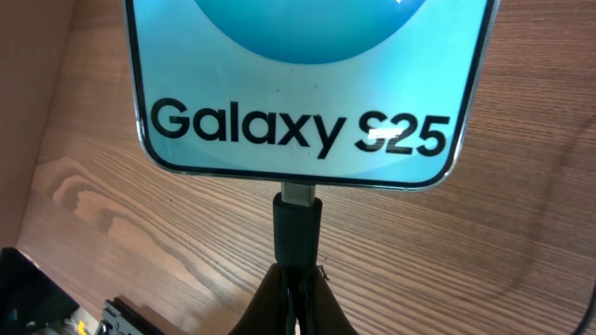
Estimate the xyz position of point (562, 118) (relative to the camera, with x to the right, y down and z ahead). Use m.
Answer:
(0.220, -0.040, 0.246)

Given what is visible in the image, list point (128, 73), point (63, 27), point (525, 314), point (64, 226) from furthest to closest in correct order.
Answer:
point (63, 27), point (64, 226), point (128, 73), point (525, 314)

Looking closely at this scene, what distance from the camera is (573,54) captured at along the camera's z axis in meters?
0.249

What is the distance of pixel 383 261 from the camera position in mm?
298

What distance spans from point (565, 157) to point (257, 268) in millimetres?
320

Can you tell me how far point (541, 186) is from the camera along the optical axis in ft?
0.809

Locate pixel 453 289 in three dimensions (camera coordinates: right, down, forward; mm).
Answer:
(141, 110, 266)

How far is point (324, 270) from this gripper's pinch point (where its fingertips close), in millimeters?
245

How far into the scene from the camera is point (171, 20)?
2.16 inches

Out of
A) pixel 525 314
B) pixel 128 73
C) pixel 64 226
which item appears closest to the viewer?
pixel 525 314

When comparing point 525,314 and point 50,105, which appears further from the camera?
point 50,105

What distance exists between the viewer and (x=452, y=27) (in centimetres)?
5.2

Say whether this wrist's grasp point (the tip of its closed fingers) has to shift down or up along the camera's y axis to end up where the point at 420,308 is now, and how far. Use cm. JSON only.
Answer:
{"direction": "down", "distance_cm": 9.6}

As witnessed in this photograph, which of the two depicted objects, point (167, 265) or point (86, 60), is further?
point (86, 60)

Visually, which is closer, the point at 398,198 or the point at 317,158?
the point at 317,158

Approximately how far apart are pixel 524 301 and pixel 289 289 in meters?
0.257

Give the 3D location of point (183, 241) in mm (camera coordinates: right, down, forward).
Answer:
(-158, 107, 429)

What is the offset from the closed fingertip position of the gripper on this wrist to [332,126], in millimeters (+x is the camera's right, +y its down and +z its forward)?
(8, -43, -36)

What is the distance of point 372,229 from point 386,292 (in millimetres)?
62

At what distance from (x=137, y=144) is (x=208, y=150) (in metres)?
0.513

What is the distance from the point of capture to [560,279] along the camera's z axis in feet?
0.767

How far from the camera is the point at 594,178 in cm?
23.2

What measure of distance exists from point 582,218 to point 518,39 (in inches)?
6.30

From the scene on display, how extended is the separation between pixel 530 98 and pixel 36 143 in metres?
0.893

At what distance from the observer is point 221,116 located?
6.0cm

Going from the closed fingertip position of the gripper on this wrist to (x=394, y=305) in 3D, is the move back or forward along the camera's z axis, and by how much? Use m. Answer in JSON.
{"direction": "forward", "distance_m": 0.193}

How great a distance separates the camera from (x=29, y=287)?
5.744ft
